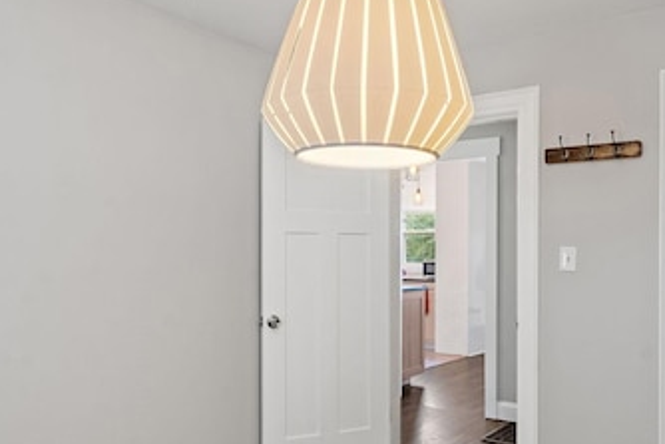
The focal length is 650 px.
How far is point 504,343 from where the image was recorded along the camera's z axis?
5.13m

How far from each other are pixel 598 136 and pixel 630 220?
439 millimetres

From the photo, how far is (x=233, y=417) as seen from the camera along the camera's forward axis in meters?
3.42

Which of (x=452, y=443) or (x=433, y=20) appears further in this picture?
(x=452, y=443)

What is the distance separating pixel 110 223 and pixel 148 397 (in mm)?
821

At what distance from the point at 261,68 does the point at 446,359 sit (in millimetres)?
5239

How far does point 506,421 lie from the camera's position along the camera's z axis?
4.94 metres

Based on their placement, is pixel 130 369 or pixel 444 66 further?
pixel 130 369

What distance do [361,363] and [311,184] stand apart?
3.59ft

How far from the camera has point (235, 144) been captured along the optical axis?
3.53 metres

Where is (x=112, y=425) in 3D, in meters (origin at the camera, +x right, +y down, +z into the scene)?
(-0.97, 0.89, 2.79)

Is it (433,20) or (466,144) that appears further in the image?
(466,144)

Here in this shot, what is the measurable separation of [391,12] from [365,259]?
251 cm

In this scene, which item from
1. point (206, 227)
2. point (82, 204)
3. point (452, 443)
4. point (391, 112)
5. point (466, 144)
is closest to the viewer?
point (391, 112)

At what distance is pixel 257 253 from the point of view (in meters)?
3.63

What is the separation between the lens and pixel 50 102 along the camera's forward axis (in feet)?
8.60

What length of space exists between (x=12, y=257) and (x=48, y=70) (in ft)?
2.49

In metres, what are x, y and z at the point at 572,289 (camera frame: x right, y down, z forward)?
(1.21, 0.35, 3.27)

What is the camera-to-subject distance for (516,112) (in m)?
3.49

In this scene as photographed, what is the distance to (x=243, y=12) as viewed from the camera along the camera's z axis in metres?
3.17

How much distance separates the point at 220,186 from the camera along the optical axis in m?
3.42

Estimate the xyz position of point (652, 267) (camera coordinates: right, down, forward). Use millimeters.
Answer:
(1496, 220, 3050)

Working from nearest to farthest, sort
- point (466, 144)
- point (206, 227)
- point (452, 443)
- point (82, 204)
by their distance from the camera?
point (82, 204)
point (206, 227)
point (452, 443)
point (466, 144)
